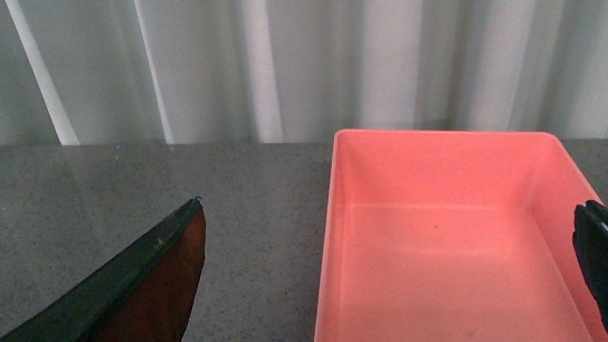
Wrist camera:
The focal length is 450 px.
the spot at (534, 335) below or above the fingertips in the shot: Below
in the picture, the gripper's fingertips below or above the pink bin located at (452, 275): Above
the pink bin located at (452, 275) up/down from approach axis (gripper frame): Down 30.0 cm
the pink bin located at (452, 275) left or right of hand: Right
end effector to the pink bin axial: 23.3 cm
